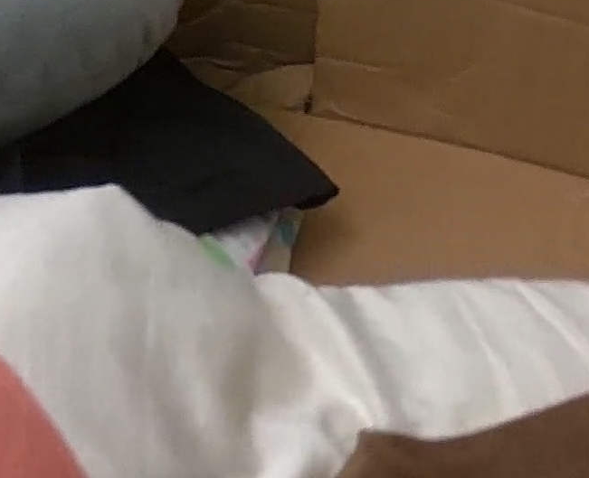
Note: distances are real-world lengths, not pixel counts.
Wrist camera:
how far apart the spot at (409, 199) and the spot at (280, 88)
9.9 centimetres
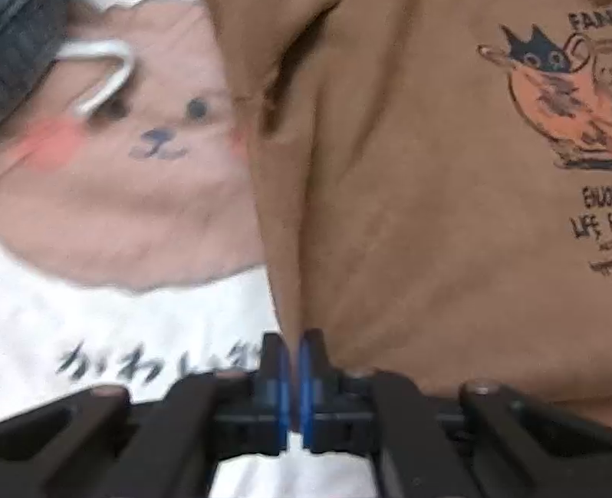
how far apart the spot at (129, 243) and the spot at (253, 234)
5.9 centimetres
